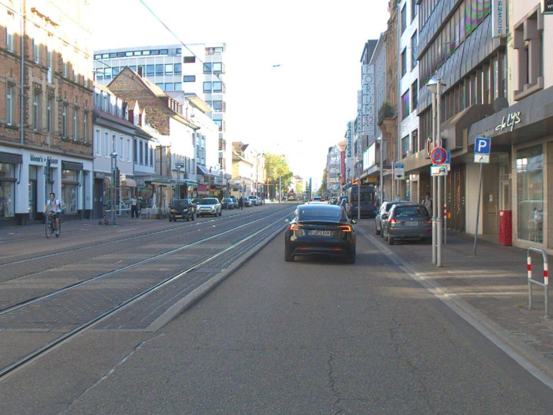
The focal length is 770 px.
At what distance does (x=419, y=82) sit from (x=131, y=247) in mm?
29369

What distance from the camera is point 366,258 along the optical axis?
71.1ft

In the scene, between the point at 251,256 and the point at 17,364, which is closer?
the point at 17,364

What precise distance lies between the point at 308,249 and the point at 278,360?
36.9 ft

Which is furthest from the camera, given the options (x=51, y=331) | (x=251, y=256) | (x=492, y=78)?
(x=492, y=78)

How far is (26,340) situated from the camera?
844 centimetres

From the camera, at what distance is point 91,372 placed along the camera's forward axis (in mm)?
6717

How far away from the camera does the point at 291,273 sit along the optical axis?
16.9 meters

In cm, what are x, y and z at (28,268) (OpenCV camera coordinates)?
(-561, 132, 1741)

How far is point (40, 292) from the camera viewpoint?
12870 millimetres

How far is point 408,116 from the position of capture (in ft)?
180

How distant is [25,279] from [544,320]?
386 inches

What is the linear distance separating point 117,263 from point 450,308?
369 inches

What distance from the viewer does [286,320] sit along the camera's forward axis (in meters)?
10.3

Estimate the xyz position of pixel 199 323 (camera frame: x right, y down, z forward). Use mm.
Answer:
(-961, 1381, 9664)

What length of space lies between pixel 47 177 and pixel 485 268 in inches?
1142

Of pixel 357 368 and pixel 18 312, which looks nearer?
pixel 357 368

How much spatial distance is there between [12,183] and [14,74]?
5.72 m

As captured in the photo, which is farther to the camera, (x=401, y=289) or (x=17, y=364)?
(x=401, y=289)

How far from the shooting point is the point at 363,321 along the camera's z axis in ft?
33.7

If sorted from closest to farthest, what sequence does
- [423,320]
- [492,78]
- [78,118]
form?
[423,320]
[492,78]
[78,118]

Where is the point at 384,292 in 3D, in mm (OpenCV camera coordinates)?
(1914, 1433, 13654)

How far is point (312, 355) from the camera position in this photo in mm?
7916
